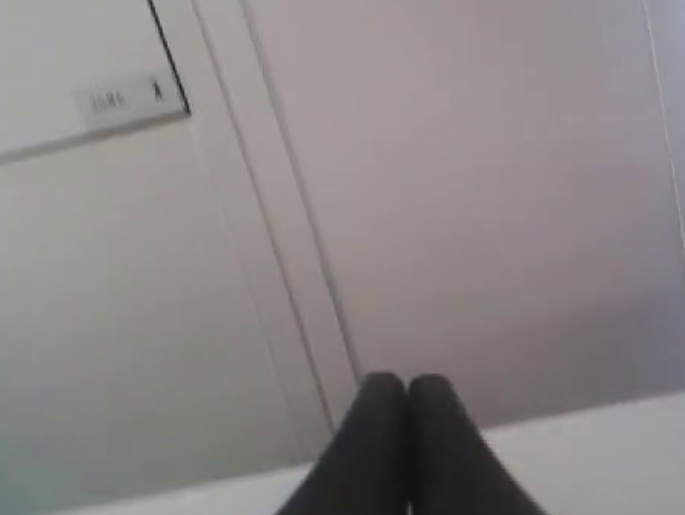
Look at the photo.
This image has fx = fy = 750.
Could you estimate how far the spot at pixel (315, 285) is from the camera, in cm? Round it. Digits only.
103
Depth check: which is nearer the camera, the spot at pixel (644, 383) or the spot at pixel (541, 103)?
spot at pixel (541, 103)
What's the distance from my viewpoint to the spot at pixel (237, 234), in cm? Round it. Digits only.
102
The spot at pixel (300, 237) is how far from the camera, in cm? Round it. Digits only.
101
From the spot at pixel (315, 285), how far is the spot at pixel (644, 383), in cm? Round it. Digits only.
48
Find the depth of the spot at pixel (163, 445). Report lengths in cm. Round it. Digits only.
116
